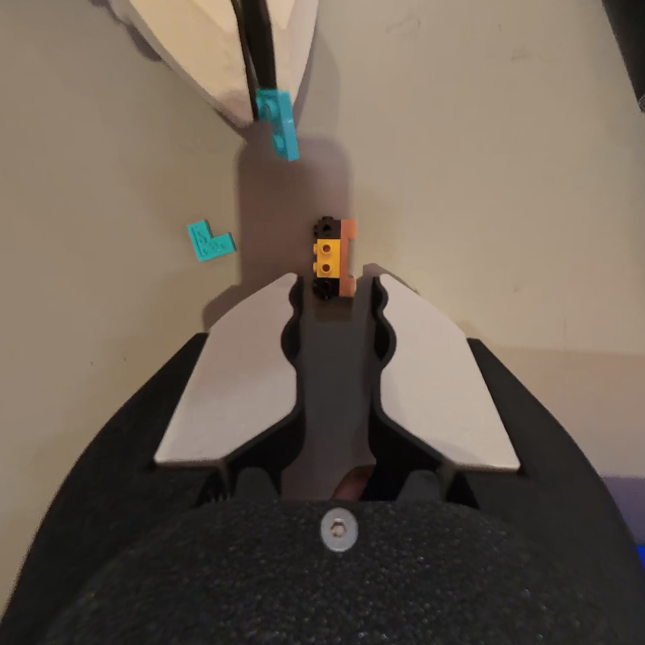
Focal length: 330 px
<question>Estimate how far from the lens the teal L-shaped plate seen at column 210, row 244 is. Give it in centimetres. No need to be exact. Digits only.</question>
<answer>14</answer>
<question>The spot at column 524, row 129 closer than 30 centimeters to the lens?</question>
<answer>yes</answer>
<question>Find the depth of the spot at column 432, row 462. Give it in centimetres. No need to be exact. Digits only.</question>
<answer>7</answer>
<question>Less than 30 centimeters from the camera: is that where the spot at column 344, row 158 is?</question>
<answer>yes</answer>
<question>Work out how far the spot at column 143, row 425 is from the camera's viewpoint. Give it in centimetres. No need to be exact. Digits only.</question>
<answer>7</answer>
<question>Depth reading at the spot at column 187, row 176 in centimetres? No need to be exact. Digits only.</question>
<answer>14</answer>
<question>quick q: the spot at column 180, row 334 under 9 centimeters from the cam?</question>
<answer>no</answer>
